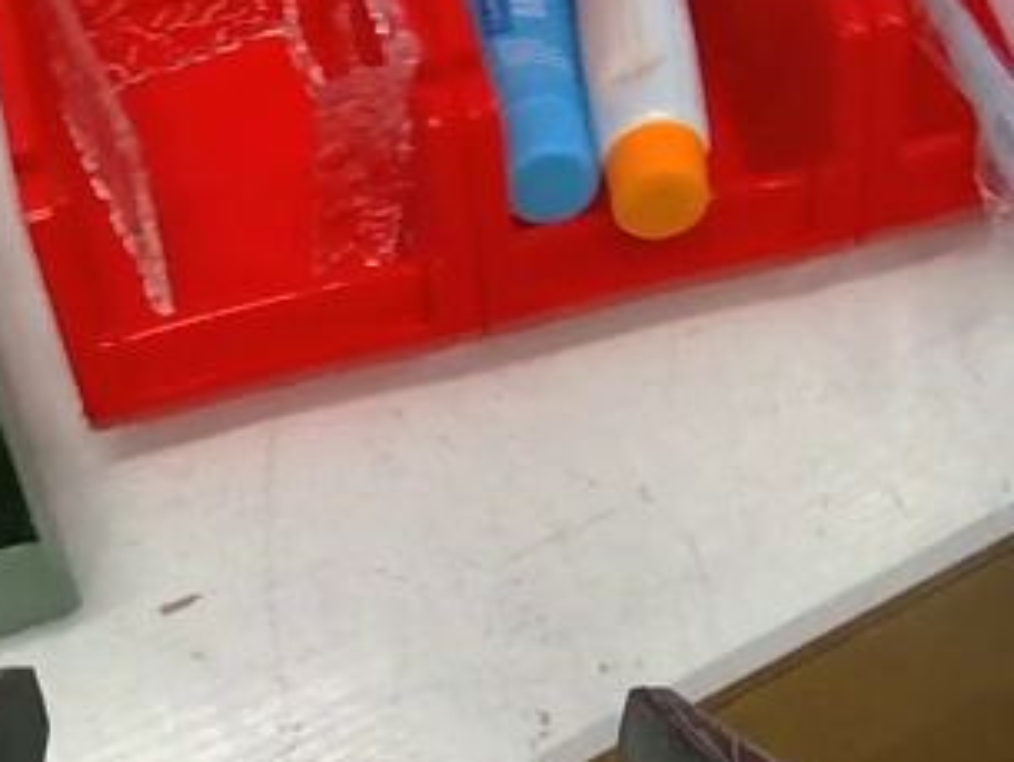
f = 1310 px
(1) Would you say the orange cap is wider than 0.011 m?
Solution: yes
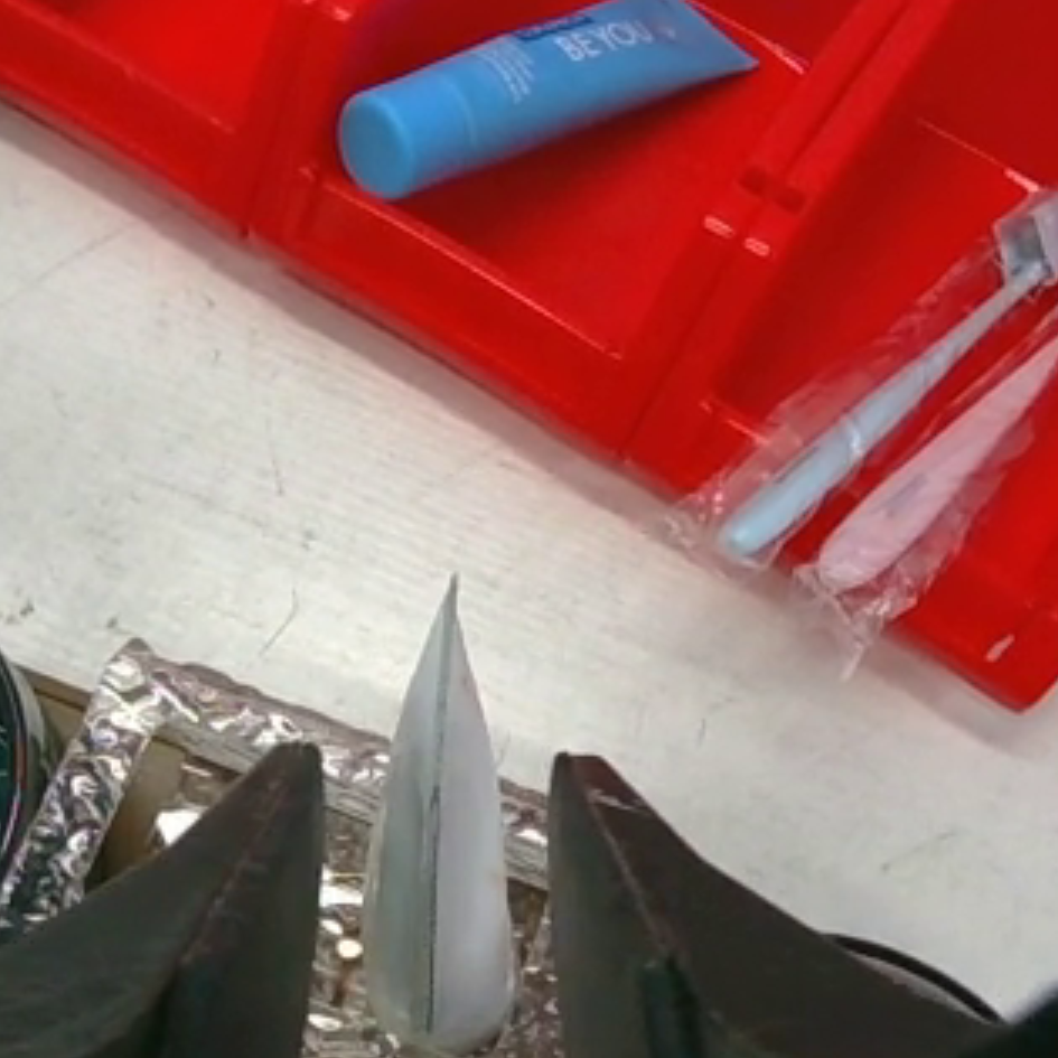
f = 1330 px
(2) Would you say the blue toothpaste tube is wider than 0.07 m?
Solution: no
